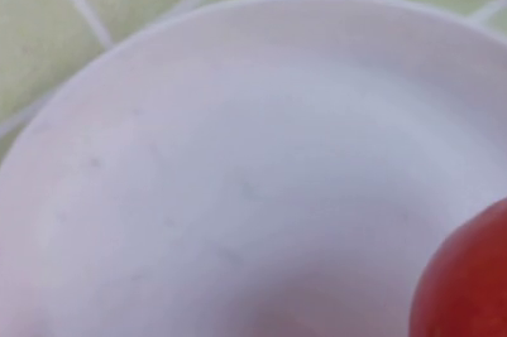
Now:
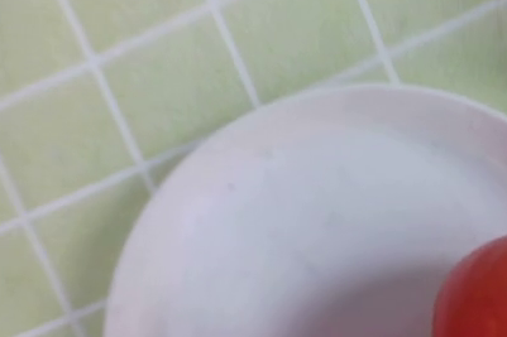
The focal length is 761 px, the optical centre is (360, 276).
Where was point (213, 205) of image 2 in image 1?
[76, 195]
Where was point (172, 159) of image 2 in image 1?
[8, 138]
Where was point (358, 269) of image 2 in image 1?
[292, 249]
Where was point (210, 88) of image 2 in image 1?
[36, 29]
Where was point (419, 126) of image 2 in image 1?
[340, 45]
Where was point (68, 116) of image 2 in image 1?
out of view
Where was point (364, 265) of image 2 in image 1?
[299, 243]
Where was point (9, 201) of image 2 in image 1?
out of view
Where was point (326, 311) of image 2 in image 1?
[260, 308]
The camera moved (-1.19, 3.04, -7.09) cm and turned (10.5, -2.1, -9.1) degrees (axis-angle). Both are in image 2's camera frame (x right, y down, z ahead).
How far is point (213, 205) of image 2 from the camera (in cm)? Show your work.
Match in image 1: (76, 195)
Lens distortion: small
Without the rotation = (76, 195) rotated by (-10.5, 2.1, 9.1) degrees = (114, 294)
Disparity in x = 114 - 213 = -99 px
Pixels from centre = 114 - 360 = -246 px
Depth = (focal length * move right - pixels from centre * move ahead) / disparity = (761 * (-1.19) - (-246) * (-7.09)) / (-99) = (-905.59 - 1744.14) / (-99) = -2649.73 / (-99) = 26.8 cm
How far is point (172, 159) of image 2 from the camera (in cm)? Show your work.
Match in image 1: (8, 138)
Lens distortion: small
Without the rotation = (8, 138) rotated by (-10.5, 2.1, 9.1) degrees = (63, 230)
Disparity in x = 63 - 172 = -109 px
Pixels from centre = 63 - 360 = -297 px
Depth = (focal length * move right - pixels from centre * move ahead) / disparity = (761 * (-1.19) - (-297) * (-7.09)) / (-109) = (-905.59 - 2105.73) / (-109) = -3011.32 / (-109) = 27.6 cm
